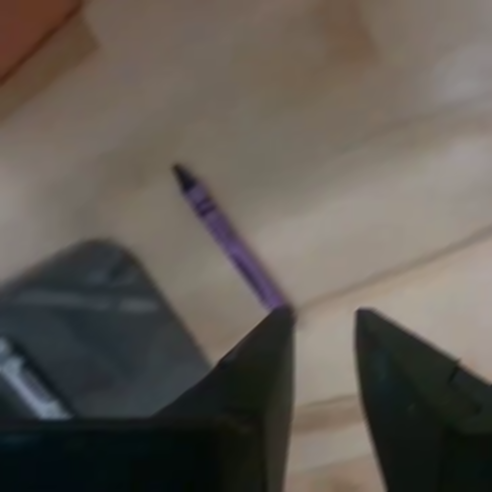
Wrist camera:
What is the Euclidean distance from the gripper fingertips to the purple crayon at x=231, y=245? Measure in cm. around 10.3 cm
